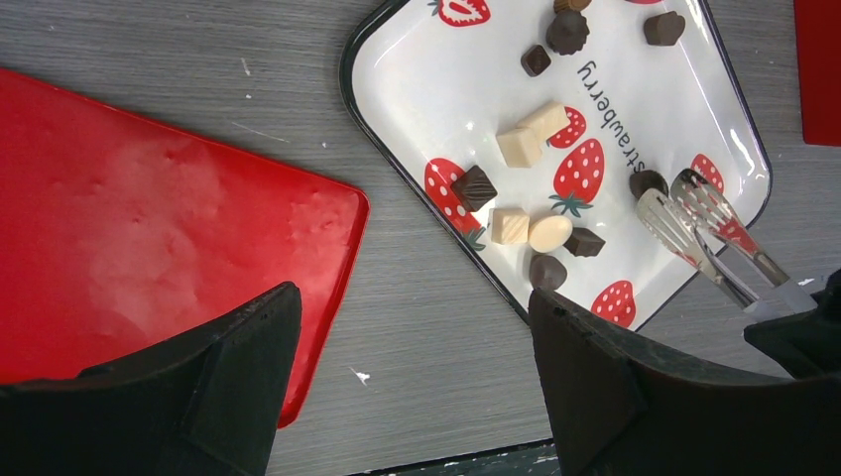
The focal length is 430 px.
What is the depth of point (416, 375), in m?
0.37
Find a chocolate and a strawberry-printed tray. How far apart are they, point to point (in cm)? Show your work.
Chocolate: pixel (474, 190), depth ~ 31.6 cm
Strawberry-printed tray: pixel (439, 89), depth ~ 30.2 cm
Gap in the image plane ~ 7.5 cm
Depth gap = 31.6 - 30.2 = 1.4 cm
Total distance = sqrt(gap in the image plane**2 + depth gap**2) = sqrt(7.5**2 + 1.4**2) = 7.6 cm
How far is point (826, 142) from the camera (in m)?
0.40
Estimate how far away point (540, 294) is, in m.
0.14
